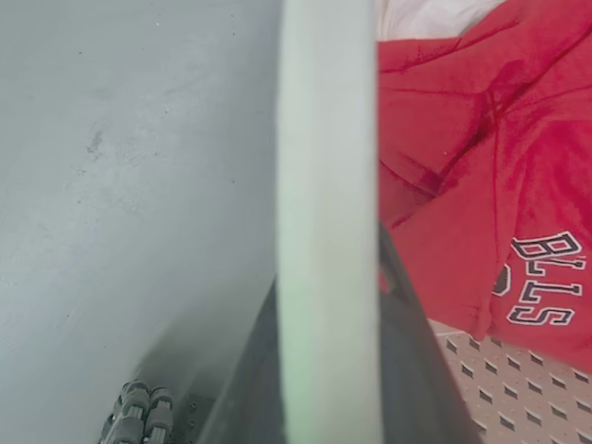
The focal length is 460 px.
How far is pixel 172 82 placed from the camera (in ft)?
1.421

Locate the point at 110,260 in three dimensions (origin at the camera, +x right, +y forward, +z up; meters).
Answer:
(-0.172, 0.461, -0.035)

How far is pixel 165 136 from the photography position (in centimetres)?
44.4

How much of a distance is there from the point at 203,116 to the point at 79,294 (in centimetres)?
20.3

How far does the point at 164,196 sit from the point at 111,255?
2.90 inches

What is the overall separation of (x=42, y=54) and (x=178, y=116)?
0.125 metres

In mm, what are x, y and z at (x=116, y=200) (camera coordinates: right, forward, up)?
(-165, 452, 20)

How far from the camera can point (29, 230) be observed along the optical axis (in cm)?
45.1

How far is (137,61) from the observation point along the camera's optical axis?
428 mm

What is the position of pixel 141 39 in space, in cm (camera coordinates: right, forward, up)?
(-13.7, 42.4, 16.3)

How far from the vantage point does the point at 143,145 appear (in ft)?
1.459

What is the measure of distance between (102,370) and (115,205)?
0.162 metres

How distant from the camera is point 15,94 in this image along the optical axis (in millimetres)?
430

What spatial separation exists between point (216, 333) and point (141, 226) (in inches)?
5.19

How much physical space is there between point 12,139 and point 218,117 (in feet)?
0.593

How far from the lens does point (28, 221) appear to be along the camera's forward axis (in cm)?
45.0

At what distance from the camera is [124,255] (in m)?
0.461

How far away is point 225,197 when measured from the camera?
1.514 feet
